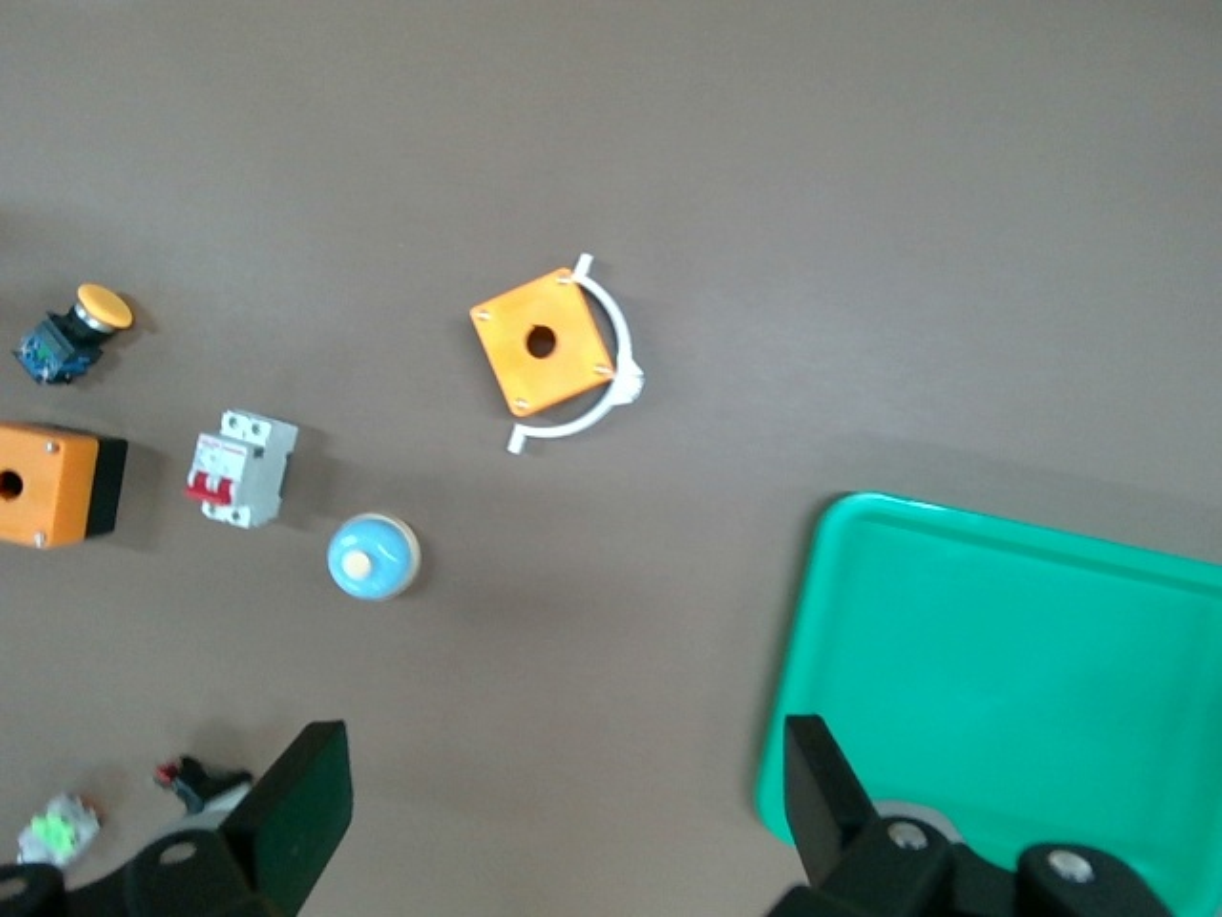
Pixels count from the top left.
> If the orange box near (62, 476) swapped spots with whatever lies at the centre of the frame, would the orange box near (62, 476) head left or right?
Right.
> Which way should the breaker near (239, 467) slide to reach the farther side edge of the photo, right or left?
Right.
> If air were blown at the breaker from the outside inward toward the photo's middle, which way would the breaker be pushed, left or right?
Right.
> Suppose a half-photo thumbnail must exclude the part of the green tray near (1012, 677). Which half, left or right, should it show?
Left.
